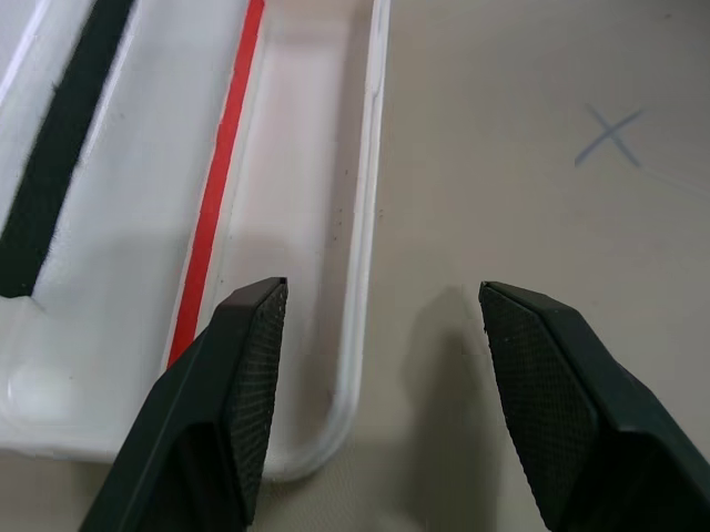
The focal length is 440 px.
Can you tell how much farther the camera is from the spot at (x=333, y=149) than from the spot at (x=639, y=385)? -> 0.063 m.
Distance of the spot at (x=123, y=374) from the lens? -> 0.102 m.
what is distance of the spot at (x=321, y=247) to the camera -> 0.115 m.
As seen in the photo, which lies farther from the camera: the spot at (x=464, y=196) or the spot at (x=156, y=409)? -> The spot at (x=464, y=196).
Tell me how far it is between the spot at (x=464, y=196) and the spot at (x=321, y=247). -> 0.042 m.
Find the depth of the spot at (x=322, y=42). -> 0.142 m.
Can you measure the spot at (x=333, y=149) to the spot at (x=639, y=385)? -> 0.095 m.
